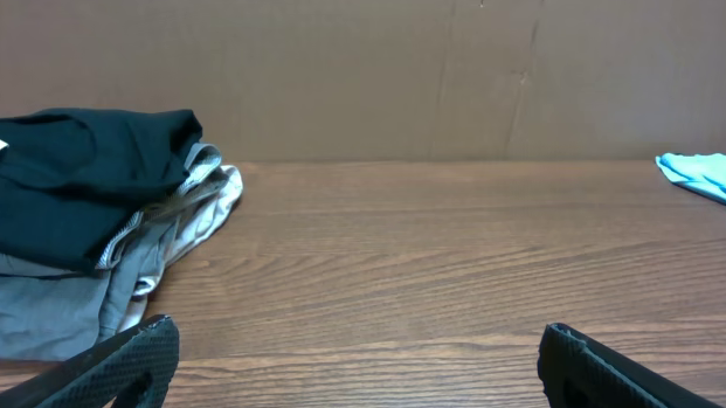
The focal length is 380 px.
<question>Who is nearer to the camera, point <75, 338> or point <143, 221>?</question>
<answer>point <75, 338></answer>
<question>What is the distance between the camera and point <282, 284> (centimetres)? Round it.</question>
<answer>roughly 36 centimeters</answer>
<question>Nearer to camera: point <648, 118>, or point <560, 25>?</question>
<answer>point <560, 25></answer>
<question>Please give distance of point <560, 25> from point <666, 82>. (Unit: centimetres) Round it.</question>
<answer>roughly 26 centimeters</answer>
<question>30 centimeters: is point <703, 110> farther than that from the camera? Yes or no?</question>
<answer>yes</answer>
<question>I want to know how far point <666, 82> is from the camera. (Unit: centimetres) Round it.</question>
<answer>roughly 67 centimeters</answer>
